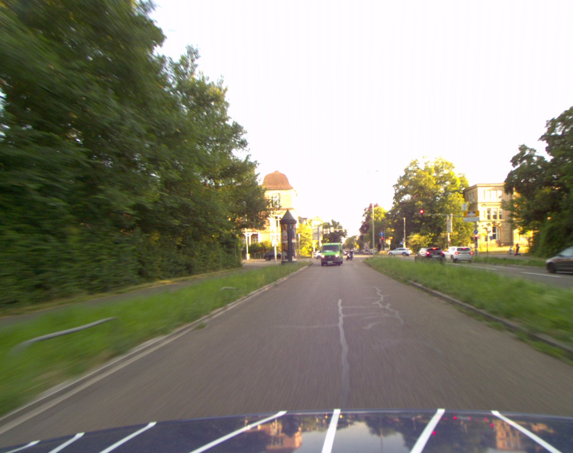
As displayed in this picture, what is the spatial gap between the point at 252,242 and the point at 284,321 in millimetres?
63685

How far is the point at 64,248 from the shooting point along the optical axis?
33.3ft

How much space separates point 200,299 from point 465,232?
65.5 m

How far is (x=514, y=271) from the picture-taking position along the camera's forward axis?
55.7 ft

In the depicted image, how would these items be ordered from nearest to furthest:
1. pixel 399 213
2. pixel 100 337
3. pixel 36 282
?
pixel 100 337
pixel 36 282
pixel 399 213

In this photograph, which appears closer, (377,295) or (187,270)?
(377,295)

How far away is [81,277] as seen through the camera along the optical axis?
1098cm

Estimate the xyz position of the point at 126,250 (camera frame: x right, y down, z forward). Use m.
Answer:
(-6.00, 1.01, 13.12)

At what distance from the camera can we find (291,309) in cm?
880

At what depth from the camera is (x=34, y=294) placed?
32.1 ft

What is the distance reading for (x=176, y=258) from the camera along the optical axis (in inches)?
689

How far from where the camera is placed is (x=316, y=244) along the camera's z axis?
73726mm

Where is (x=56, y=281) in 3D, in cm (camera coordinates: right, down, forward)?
(-656, 168, 1020)

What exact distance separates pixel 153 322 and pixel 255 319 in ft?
7.64

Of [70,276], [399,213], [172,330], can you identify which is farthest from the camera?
[399,213]

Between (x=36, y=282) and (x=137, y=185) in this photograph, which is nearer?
(x=36, y=282)

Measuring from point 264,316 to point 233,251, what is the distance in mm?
18327

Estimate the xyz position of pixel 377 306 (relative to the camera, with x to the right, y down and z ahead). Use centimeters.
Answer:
(262, 227, 824)

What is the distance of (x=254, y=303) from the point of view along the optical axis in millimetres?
10177

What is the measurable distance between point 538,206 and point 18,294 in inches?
1188

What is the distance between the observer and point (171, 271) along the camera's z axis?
17022 mm

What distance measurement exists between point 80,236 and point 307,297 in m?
7.64

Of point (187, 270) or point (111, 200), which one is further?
point (187, 270)
